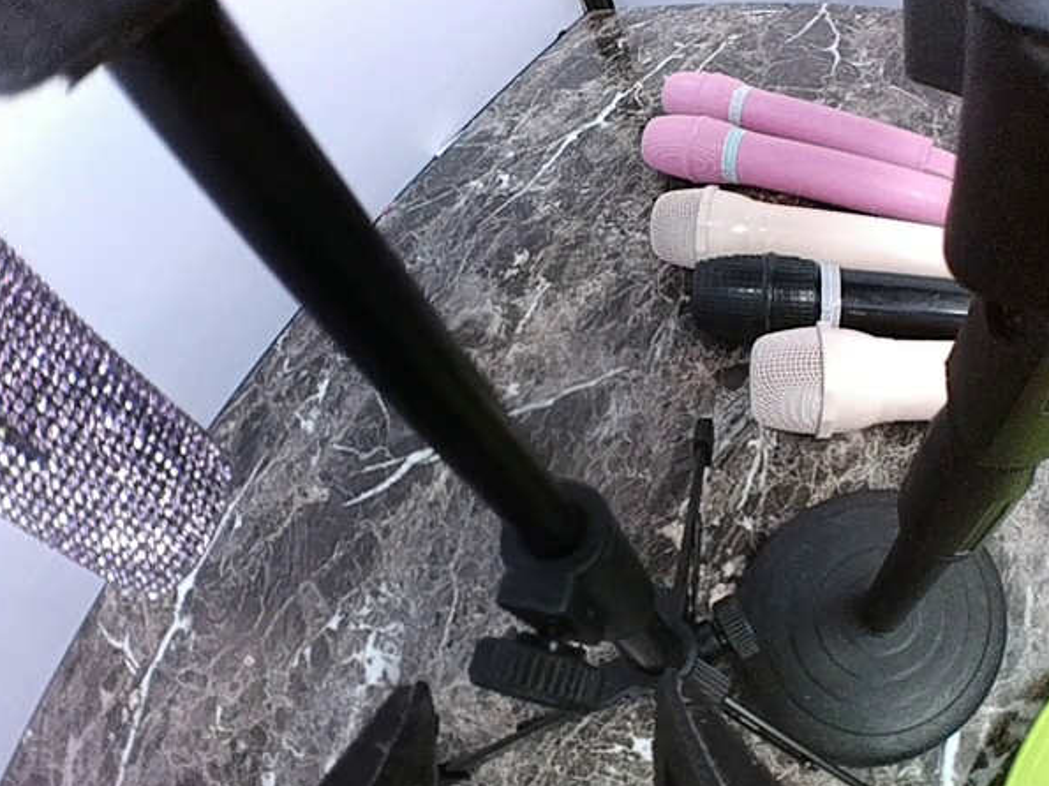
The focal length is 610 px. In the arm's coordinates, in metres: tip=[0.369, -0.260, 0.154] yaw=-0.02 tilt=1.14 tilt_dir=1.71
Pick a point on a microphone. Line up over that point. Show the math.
Microphone: at (699, 148)
Going straight down, the gripper lands at: (544, 708)
Gap right in the picture ~ 0.075 m
Gap up in the picture ~ 0.319 m
Picture right, in the arm's axes = (cos(yaw), sin(yaw)) = (cos(-0.02), sin(-0.02)) = (1.000, -0.020)
Picture up, in the arm's axes = (-sin(yaw), cos(yaw)) = (0.020, 1.000)
Move = gap right * picture right + gap up * picture up = 0.075 * (1.000, -0.020) + 0.319 * (0.020, 1.000) = (0.081, 0.318) m
Target = tip + move = (0.369, -0.260) + (0.081, 0.318) = (0.450, 0.058) m
Distance to move = sqrt(0.081**2 + 0.318**2) = 0.328 m
Already lined up (within 0.02 m)? 0.328 >= 0.02, so no
